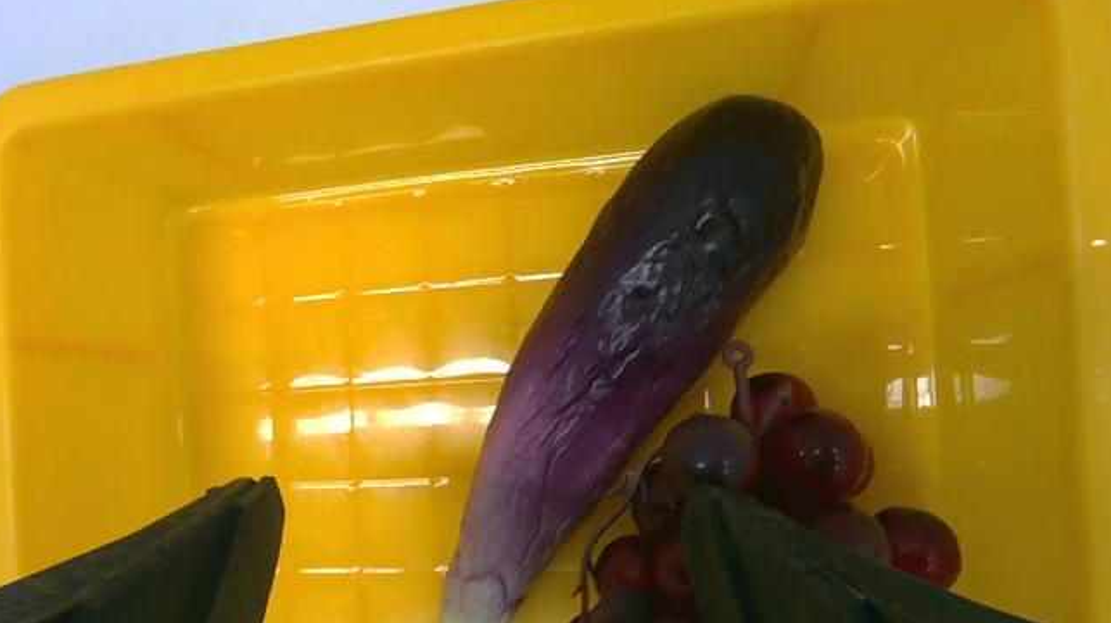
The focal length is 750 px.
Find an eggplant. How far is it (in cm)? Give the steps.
Location: (697, 233)
Opposite edges: (458, 543), (792, 108)
Size in pixels = √((792 − 458)² + (543 − 108)²) = 548 px
Real size ≈ 13.0 cm
Depth = focal length × real size / size in pixels = 750 × 13.0 / 548 = 17.8 cm
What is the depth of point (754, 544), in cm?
11.2
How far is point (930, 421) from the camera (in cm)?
19.1
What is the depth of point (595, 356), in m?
0.170
